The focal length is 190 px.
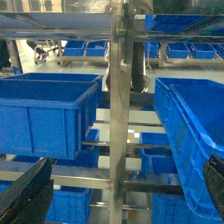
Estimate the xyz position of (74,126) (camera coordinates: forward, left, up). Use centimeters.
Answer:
(50.7, 9.9, -4.0)

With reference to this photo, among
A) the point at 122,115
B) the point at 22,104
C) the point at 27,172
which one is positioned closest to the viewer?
the point at 27,172

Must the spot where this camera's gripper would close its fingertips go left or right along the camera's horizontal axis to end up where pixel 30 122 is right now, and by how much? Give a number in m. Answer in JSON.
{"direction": "left", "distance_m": 0.226}

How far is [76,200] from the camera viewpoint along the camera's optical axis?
2.410ft

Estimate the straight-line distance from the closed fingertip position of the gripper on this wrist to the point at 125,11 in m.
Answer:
0.267

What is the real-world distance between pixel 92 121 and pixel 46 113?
291 mm

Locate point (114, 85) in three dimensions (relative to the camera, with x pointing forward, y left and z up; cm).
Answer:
(35.8, -0.5, 4.9)

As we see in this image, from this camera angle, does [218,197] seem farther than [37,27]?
No

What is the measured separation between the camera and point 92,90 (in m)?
0.653

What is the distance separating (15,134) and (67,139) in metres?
0.147

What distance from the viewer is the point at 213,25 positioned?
0.472m

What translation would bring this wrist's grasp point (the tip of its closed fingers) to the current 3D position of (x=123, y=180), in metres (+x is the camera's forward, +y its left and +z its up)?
(0.378, -0.021, -0.149)

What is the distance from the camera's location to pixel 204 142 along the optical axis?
335mm

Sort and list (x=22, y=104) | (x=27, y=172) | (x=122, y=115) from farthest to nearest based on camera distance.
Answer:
(x=22, y=104) → (x=122, y=115) → (x=27, y=172)

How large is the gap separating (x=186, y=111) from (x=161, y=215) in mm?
503

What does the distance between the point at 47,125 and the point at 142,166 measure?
0.640 meters

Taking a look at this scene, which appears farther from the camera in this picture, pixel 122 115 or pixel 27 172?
pixel 122 115

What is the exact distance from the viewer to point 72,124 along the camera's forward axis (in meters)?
0.500

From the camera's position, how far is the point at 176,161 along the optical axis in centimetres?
50.5

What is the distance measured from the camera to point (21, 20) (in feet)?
1.476

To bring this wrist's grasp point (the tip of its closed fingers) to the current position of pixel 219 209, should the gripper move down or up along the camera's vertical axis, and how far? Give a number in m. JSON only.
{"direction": "down", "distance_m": 0.022}

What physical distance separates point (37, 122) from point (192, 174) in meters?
0.395

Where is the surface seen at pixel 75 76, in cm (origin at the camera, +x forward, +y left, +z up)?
(107.6, 20.6, 19.8)

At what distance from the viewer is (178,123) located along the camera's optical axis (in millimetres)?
539

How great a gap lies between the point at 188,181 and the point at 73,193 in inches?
19.05

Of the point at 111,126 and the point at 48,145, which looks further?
the point at 48,145

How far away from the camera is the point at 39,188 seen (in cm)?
8.5
